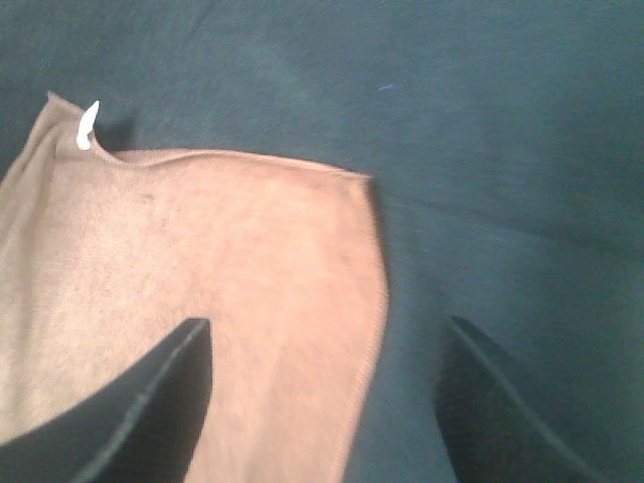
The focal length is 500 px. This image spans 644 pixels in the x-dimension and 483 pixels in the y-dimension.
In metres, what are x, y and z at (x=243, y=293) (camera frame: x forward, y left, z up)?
(0.342, 0.054, -0.047)

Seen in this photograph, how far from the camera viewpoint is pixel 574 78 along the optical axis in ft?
1.155

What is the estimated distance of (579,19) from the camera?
1.193 ft

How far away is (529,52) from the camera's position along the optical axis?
1.189 ft

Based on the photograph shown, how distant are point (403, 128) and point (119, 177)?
213mm

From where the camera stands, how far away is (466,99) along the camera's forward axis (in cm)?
35.9

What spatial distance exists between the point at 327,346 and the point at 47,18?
14.27 inches

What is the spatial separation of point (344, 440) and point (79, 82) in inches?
13.28

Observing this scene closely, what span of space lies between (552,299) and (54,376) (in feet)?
1.077

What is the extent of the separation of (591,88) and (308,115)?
0.196 metres

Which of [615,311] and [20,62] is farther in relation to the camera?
[20,62]

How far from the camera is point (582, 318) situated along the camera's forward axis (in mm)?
311

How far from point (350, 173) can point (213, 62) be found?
0.144 m

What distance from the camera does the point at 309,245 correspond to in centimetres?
34.5

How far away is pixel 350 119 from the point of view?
36.7 cm

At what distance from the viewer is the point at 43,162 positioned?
15.15 inches

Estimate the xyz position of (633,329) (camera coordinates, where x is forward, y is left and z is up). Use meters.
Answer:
(0.305, -0.187, -0.063)

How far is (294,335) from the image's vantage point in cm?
33.0

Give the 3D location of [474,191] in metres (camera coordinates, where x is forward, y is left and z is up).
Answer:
(0.340, -0.102, 0.022)
